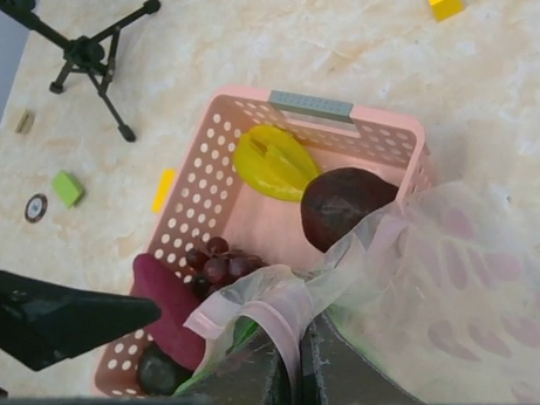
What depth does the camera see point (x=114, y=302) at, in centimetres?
26.2
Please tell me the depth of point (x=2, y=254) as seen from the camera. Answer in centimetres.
69.7
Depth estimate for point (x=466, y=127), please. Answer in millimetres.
423
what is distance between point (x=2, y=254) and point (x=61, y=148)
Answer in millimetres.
161
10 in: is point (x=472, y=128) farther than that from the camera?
yep
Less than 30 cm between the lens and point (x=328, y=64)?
nope
